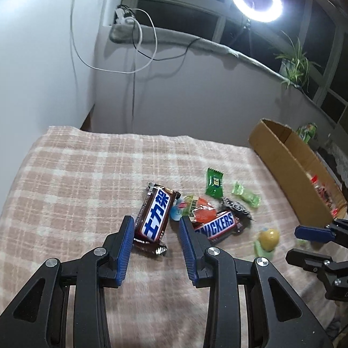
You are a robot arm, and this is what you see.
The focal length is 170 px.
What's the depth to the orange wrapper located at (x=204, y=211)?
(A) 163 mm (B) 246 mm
(A) 163 mm
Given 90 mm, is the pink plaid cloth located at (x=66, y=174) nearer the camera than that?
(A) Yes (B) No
(B) No
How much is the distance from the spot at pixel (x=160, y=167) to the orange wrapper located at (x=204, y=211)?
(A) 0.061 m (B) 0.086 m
(B) 0.086 m
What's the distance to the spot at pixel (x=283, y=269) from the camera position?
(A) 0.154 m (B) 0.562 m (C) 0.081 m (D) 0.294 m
(A) 0.154 m
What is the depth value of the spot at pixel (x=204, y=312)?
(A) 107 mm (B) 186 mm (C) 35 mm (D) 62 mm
(A) 107 mm
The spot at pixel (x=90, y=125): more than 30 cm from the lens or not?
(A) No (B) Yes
(B) Yes
